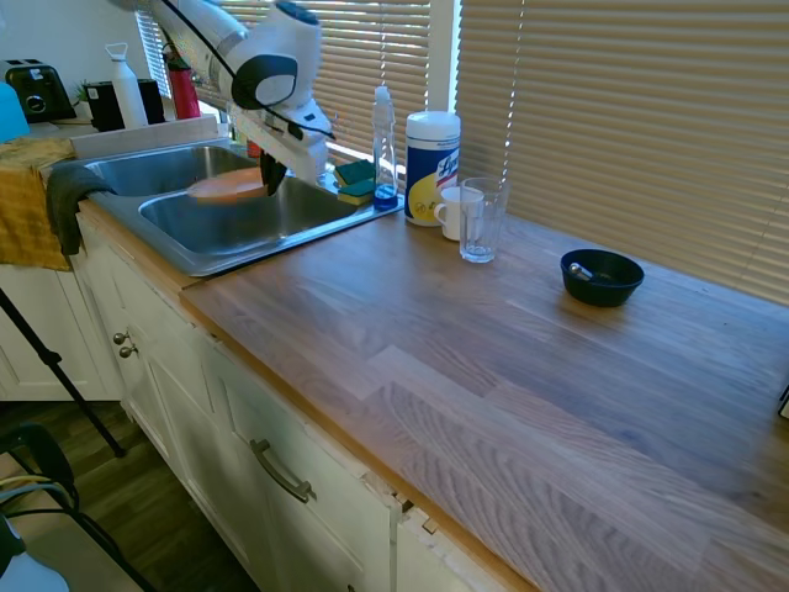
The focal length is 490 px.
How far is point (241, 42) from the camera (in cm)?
63.7
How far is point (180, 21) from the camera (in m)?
0.646
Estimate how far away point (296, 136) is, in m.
0.778
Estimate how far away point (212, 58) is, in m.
0.646
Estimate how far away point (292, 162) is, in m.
0.837
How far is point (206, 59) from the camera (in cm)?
65.4
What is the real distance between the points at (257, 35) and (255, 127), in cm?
21.3
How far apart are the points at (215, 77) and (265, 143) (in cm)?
19.4
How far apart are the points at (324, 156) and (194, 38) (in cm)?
25.0
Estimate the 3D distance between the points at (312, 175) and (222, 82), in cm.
21.2
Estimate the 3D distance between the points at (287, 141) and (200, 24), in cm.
21.4
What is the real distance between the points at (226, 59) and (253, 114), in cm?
19.5
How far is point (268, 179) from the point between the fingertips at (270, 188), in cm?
2.9
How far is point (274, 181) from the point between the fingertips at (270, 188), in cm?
3.8
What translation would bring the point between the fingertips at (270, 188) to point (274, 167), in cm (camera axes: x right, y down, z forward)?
2.1, -2.5, -5.7
